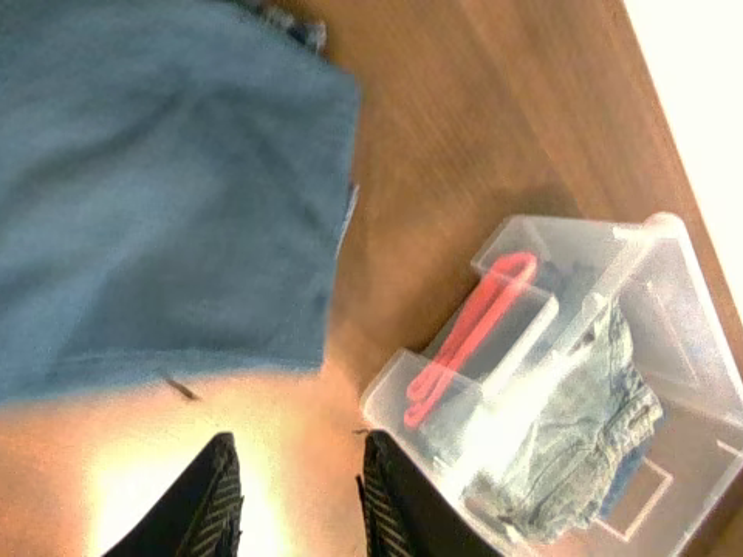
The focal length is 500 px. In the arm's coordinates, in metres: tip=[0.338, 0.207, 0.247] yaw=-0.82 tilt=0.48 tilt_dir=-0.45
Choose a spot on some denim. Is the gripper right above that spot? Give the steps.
Denim: pixel (82, 152)
Where the gripper would land: (137, 238)
Error right in the picture: about -0.024 m
Error up in the picture: about 0.048 m
Picture right, in the arm's axes = (cos(yaw), sin(yaw)) = (cos(-0.82), sin(-0.82)) = (0.682, -0.731)
Picture up, in the arm's axes = (-sin(yaw), cos(yaw)) = (0.731, 0.682)
Move = error right * picture right + error up * picture up = -0.024 * (0.682, -0.731) + 0.048 * (0.731, 0.682) = (0.019, 0.050) m
Goal = tip + move = (0.338, 0.207) + (0.019, 0.050) = (0.357, 0.257) m
Length of the move = sqrt(0.019^2 + 0.050^2) = 0.053 m
Lined up (within 0.02 m)? 0.053 >= 0.02, so no
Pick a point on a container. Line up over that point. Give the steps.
Container: pixel (636, 260)
Where the gripper would land: (137, 238)
Error right in the picture: about 0.330 m
Error up in the picture: about -0.026 m
Picture right, in the arm's axes = (cos(yaw), sin(yaw)) = (cos(-0.82), sin(-0.82)) = (0.682, -0.731)
Picture up, in the arm's axes = (-sin(yaw), cos(yaw)) = (0.731, 0.682)
Move = error right * picture right + error up * picture up = 0.330 * (0.682, -0.731) + (-0.026) * (0.731, 0.682) = (0.206, -0.259) m
Goal = tip + move = (0.338, 0.207) + (0.206, -0.259) = (0.544, -0.052) m
Length of the move = sqrt(0.206^2 + (-0.259)^2) = 0.331 m
Lined up before moving (within 0.02 m)? 0.331 >= 0.02, so no
